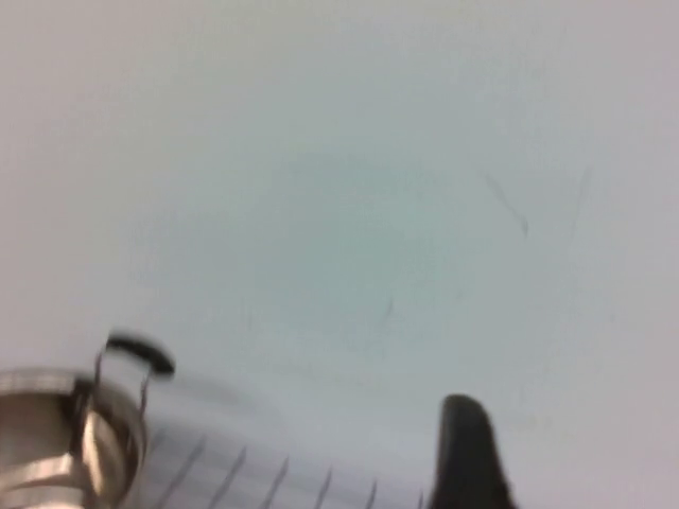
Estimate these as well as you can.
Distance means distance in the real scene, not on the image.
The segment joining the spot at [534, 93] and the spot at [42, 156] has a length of 47 cm.
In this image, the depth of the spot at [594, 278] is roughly 54 cm.
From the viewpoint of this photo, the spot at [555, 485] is 63 cm away.
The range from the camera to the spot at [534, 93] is 50 cm.
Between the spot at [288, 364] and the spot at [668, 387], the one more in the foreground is the spot at [668, 387].
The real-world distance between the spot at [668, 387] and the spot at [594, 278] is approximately 12 cm.
